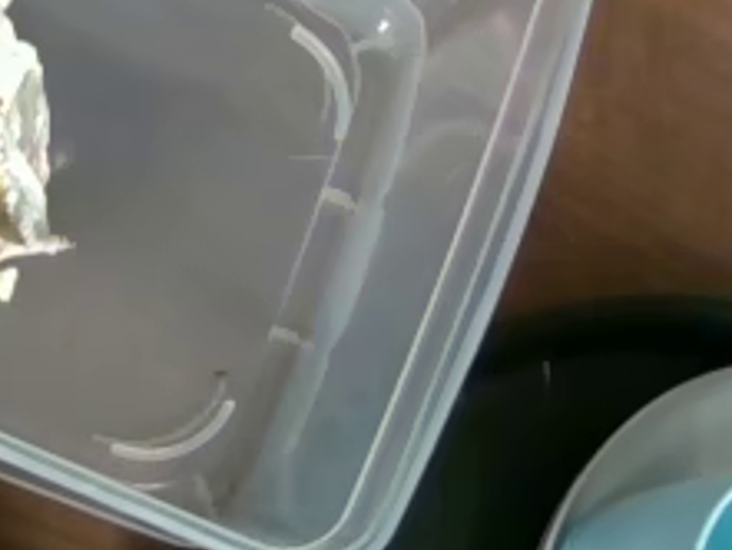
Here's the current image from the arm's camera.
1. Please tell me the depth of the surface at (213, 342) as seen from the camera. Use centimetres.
31.9
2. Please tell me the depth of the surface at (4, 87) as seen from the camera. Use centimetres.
28.9
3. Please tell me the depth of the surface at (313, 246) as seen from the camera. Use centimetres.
33.8
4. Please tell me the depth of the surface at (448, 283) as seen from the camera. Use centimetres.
25.1
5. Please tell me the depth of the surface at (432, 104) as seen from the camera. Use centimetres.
33.2
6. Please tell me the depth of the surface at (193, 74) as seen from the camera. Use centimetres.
33.6
